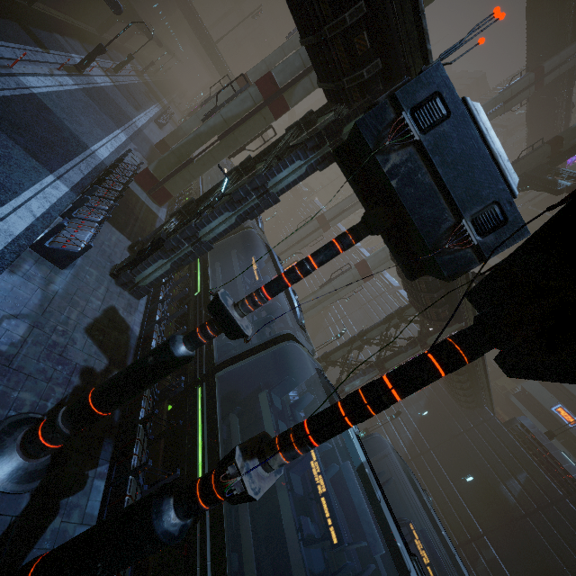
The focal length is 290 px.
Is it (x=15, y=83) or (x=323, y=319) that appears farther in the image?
(x=323, y=319)

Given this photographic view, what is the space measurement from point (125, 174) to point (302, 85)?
11209mm

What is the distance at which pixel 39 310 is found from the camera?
7418 mm

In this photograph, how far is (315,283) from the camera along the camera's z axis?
46531 mm

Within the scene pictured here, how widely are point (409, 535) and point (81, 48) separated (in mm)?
37947

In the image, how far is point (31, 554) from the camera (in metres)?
4.82

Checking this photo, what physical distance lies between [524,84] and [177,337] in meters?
43.5

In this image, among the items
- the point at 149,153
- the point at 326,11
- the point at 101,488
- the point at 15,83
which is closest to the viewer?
the point at 101,488

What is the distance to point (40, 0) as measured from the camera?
21156 mm

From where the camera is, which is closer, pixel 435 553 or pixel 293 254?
pixel 435 553

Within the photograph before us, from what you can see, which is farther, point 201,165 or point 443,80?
point 201,165

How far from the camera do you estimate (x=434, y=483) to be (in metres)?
23.5

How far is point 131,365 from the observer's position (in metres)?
4.99

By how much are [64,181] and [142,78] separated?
134 feet

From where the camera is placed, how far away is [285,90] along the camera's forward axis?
16656mm

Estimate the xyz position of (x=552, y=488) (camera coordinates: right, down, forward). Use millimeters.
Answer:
(18501, 14026, 20172)

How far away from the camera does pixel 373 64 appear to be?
26.8ft

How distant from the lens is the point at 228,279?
16.7m

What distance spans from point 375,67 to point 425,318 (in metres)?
13.3

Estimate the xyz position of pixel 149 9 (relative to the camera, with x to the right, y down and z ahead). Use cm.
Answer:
(-1962, -3956, 4091)

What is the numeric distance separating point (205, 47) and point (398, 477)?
66283 millimetres

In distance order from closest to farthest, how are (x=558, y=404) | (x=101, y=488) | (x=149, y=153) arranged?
(x=101, y=488) → (x=149, y=153) → (x=558, y=404)

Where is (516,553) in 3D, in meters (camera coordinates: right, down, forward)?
(15.31, 17.79, 19.33)
